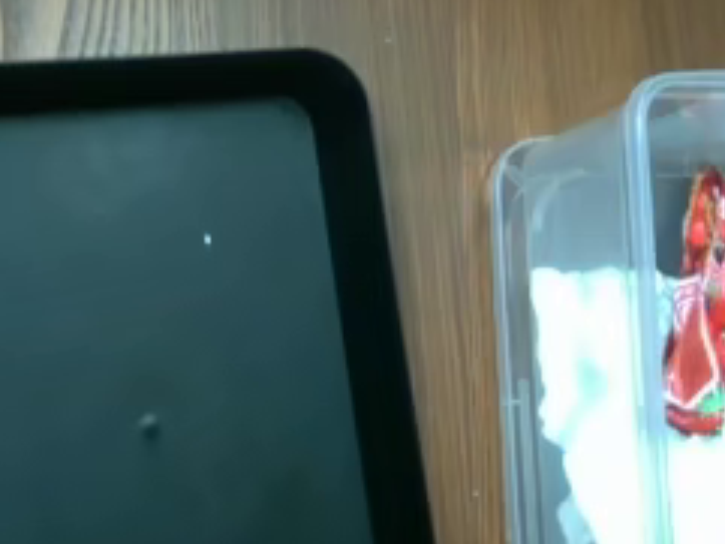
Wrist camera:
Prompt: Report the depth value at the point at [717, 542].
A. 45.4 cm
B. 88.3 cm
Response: A

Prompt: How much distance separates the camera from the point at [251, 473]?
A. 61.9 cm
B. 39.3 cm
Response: B

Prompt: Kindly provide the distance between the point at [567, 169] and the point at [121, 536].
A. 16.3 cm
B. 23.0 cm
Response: B

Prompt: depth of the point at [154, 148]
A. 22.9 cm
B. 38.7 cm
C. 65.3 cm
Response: B

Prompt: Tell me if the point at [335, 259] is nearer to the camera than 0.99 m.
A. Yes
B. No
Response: A

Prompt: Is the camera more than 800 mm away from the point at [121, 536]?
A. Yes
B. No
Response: B

